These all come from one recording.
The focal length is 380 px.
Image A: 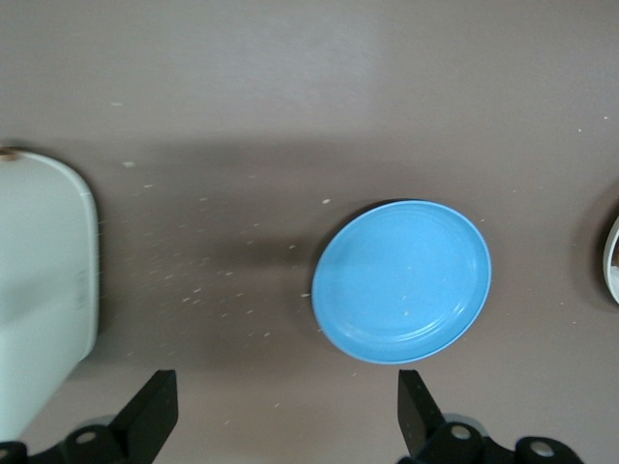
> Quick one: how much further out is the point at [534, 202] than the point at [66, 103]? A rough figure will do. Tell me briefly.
Estimated 8 cm.
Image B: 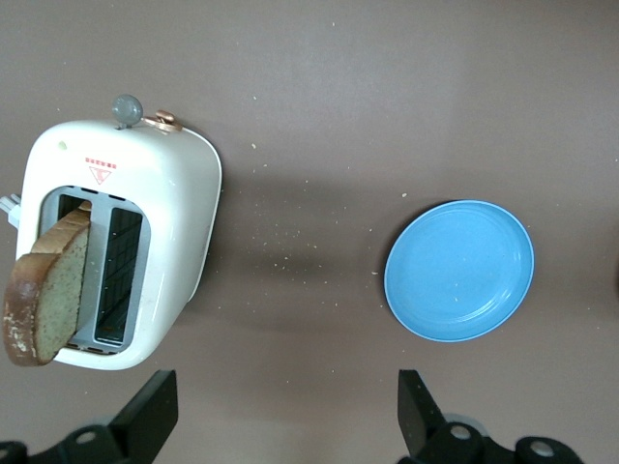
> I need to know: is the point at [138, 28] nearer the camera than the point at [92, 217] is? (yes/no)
No
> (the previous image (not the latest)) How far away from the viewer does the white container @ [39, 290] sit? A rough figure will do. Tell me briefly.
Around 28 cm.
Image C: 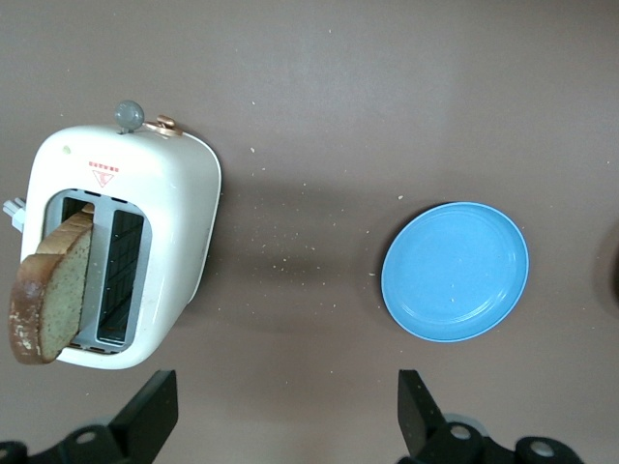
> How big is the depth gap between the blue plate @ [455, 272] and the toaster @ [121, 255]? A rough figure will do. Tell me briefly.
About 15 cm further away.
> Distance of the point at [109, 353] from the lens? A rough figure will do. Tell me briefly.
The camera is 35 cm from the point at [109, 353].
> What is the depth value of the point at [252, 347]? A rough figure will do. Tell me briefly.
Depth: 54 cm.
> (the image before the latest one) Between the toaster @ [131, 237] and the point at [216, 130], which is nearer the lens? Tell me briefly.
the toaster @ [131, 237]
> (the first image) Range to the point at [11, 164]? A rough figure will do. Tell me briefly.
The point at [11, 164] sits about 30 cm away.
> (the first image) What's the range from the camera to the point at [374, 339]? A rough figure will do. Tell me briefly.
Somewhere near 45 cm.
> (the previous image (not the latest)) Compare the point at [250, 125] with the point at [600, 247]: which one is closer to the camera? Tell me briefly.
The closer one is the point at [250, 125].
